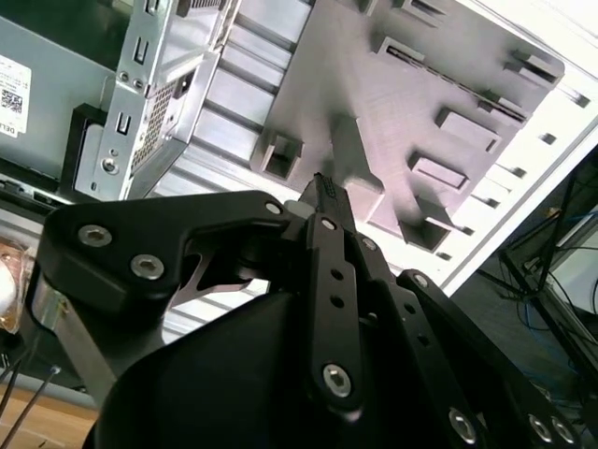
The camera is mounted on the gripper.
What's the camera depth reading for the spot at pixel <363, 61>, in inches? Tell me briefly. 12.4 inches.
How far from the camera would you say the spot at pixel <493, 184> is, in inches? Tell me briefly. 14.9 inches or so.
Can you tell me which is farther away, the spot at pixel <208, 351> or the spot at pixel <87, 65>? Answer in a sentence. The spot at pixel <87, 65> is the more distant one.
